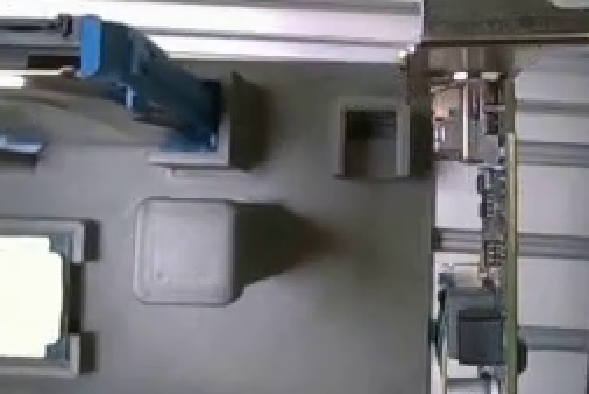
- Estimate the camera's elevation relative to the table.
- About 38.8 cm
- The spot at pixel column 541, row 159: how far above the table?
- About 0.0 cm
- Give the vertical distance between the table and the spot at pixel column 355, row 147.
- About 2.5 cm
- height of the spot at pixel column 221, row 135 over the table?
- About 4.7 cm
